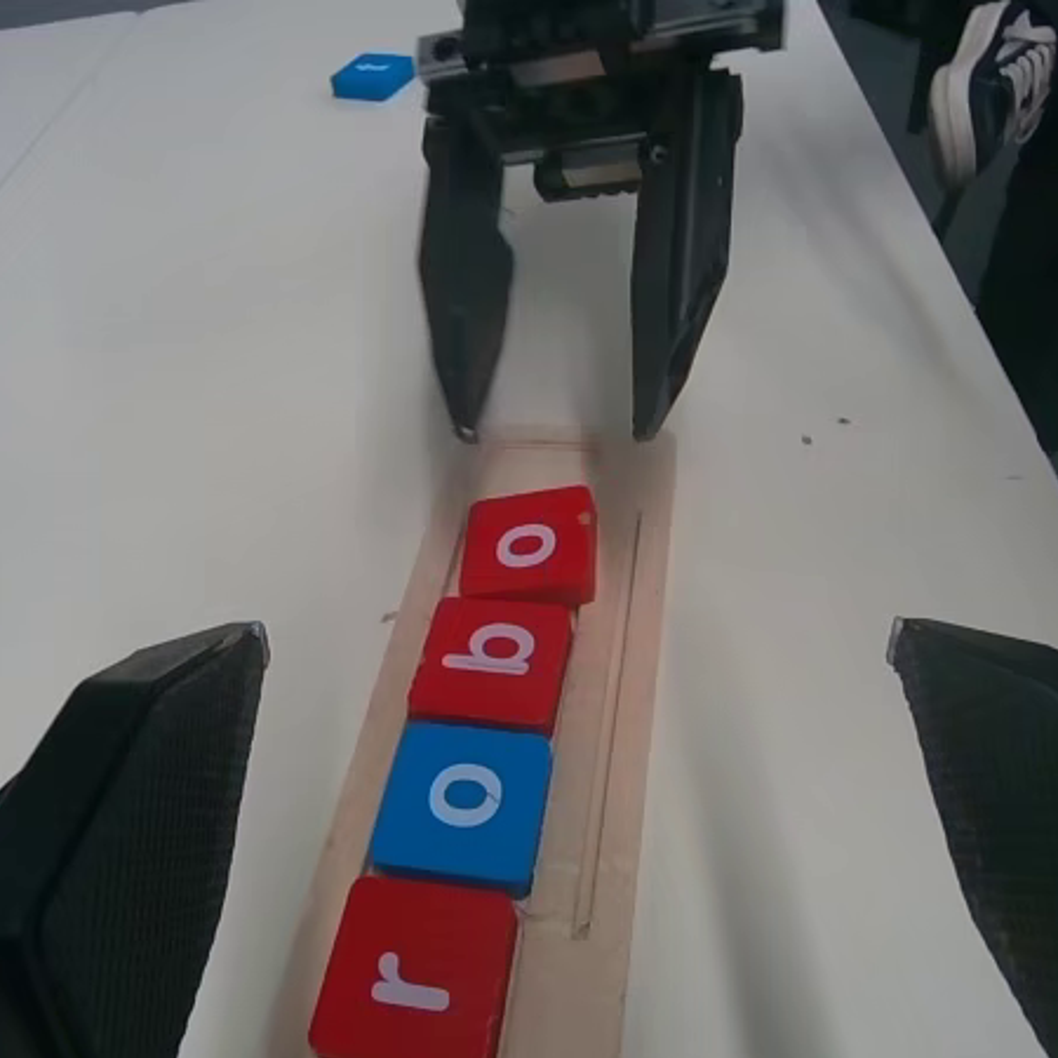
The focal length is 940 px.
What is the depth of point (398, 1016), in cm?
15.2
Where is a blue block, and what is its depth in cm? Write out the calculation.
Location: (466, 788)
Edge pixels: (386, 789), (540, 818)
Size in the image = sqrt((540 - 386)^2 + (818 - 789)^2) = 157 px
True size: about 3.0 cm
Depth = focal length * true size / size in the image = 940 * 3.0 / 157 = 18.0 cm
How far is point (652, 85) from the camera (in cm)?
19.1
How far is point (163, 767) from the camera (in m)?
0.076
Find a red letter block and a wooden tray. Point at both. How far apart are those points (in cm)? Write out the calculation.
Red letter block: pixel (530, 541), depth: about 21.7 cm
Wooden tray: pixel (560, 1040), depth: about 15.1 cm
Difference in the image plane: about 8.3 cm
Depth difference = 21.7 - 15.1 = 6.6 cm
Straight-line distance = sqrt(difference in the image plane^2 + depth difference^2) = sqrt(8.3^2 + 6.6^2) = 10.6 cm
